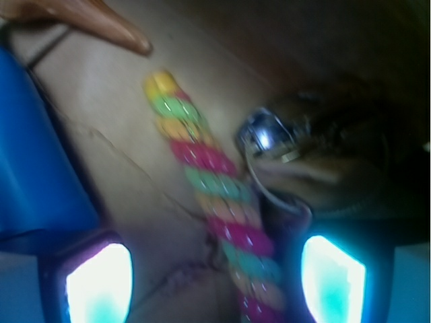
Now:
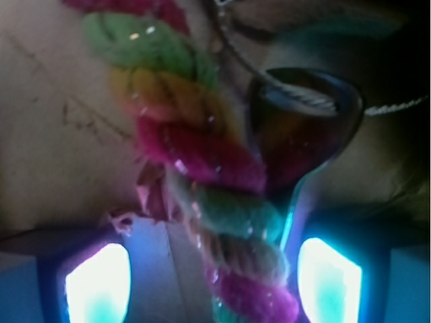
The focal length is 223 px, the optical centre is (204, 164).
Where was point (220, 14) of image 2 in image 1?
[247, 157]
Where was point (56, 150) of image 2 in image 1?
[151, 223]
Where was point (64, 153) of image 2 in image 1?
[156, 224]
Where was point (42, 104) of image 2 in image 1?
[146, 197]
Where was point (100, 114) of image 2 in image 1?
[179, 204]
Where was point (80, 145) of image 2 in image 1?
[166, 220]
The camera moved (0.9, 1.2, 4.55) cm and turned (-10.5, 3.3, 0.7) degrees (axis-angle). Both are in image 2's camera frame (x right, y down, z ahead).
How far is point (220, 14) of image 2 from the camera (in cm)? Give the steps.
Same point in image 1: (247, 157)
Lens distortion: too large to triangulate
Depth ≈ 4.6 cm
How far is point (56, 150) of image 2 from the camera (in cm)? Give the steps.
Same point in image 1: (151, 223)
Lens distortion: too large to triangulate
Depth ≈ 5.6 cm
